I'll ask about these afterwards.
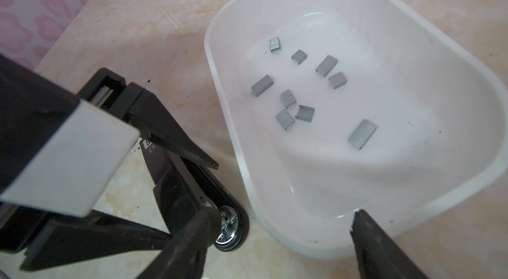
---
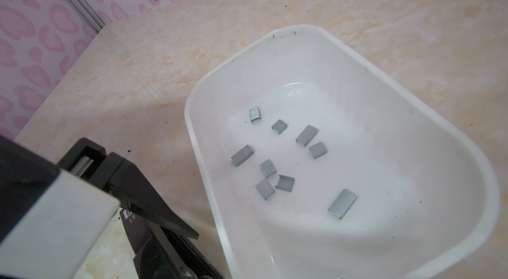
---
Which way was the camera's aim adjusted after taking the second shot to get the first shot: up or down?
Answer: Down
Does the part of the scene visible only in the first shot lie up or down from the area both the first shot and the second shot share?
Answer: Down
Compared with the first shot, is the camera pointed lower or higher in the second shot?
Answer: Higher
